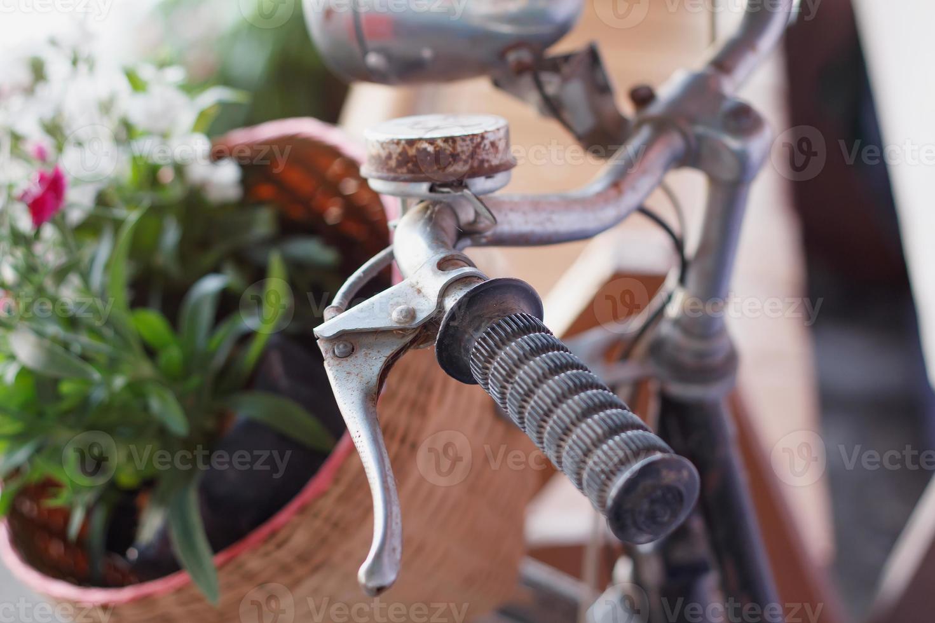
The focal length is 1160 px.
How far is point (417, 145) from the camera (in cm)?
49.5
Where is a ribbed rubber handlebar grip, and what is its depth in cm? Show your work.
Location: (585, 430)
Opposite edges: (487, 328), (678, 523)
Size in pixels = √((678 − 487)² + (523 − 328)²) = 273 px
Real size ≈ 9.9 cm
Depth = focal length × real size / size in pixels = 1160 × 9.9 / 273 = 42.1 cm
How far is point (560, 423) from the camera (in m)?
0.420
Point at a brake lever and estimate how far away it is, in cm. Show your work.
Location: (363, 384)
Opposite edges: (363, 588), (394, 285)
Size in pixels = √((394 − 363)² + (588 − 285)²) = 305 px
Real size ≈ 11.9 cm
Depth = focal length × real size / size in pixels = 1160 × 11.9 / 305 = 45.3 cm
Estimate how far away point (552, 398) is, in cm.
42.3
